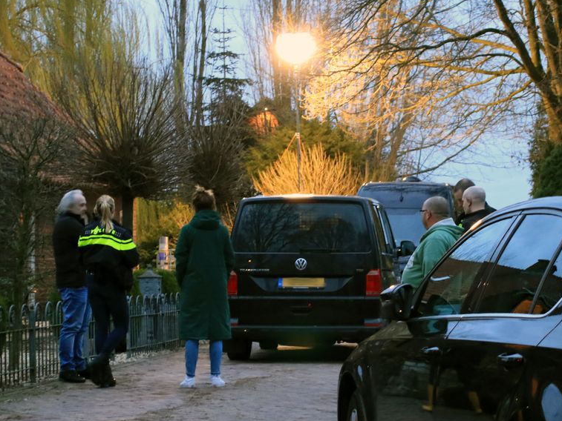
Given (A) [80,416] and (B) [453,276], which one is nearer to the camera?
(B) [453,276]

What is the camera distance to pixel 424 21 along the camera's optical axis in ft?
87.9

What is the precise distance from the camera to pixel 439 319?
4756 mm

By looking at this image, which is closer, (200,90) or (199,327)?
(199,327)

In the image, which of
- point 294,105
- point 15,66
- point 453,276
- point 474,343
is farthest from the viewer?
point 294,105

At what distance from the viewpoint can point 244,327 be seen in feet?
43.7

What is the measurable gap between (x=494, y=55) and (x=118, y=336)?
19336 mm

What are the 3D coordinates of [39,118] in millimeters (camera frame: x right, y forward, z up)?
(-4060, 19816, 1543)

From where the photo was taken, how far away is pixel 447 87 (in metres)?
28.7

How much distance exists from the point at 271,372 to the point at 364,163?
2823 centimetres

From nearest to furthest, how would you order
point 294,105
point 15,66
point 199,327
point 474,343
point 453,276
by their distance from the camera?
1. point 474,343
2. point 453,276
3. point 199,327
4. point 15,66
5. point 294,105

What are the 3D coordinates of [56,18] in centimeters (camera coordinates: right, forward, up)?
(-648, 3391, 555)

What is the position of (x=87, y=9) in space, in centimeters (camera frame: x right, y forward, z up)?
(-575, 3494, 598)

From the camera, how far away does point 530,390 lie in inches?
139

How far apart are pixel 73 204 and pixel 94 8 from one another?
24.6m

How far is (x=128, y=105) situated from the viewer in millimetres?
24515

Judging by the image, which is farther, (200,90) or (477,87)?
(200,90)

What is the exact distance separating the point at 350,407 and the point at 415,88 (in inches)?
943

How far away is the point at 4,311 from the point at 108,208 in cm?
136

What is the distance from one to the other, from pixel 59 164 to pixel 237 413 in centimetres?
1559

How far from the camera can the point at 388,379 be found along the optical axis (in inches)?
201

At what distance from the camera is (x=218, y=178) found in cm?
3197

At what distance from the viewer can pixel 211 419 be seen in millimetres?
8788
